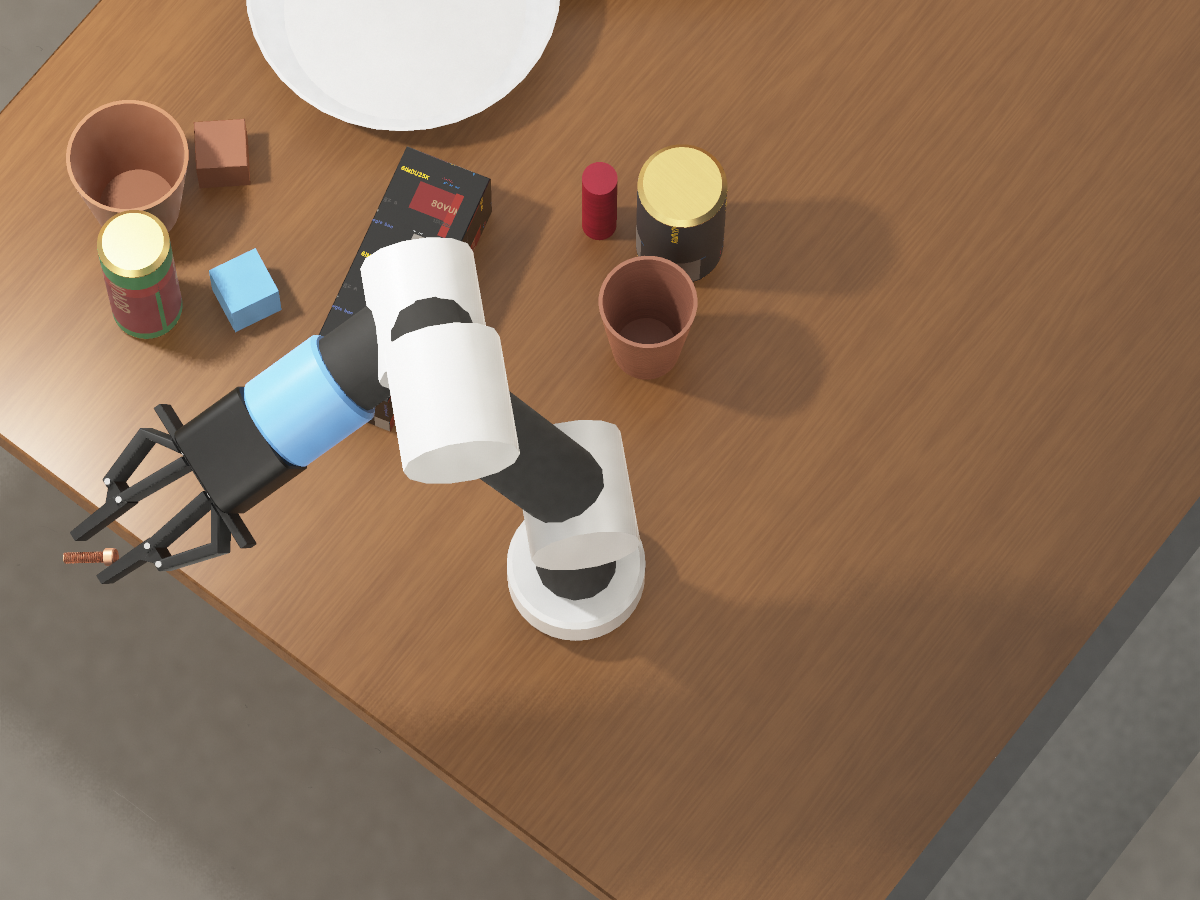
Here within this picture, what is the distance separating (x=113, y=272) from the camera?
11.977 ft

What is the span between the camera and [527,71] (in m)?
3.798

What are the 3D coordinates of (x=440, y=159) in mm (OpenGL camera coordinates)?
(-119, 217, -3752)

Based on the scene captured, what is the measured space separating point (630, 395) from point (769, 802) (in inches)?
13.01

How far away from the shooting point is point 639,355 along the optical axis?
3.694 m

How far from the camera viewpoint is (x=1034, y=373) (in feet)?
12.356

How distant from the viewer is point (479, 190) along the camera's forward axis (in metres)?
3.743

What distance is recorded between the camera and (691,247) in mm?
3716

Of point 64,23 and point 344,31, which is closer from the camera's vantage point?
point 344,31

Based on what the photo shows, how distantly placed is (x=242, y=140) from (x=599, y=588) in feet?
1.463

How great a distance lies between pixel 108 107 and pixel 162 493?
0.948 ft

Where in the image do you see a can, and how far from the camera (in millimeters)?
(682,208), 3678 millimeters

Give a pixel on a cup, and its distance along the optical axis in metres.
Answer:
(129, 161), 3.802 metres

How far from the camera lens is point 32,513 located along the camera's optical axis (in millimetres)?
4389

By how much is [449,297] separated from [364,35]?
0.522 meters

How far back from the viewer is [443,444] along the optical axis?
3.272 m

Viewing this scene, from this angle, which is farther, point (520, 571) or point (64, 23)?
point (64, 23)

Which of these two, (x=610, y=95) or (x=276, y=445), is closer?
(x=276, y=445)

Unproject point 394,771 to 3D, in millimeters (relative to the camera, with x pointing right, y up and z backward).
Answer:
(-176, -276, -4312)
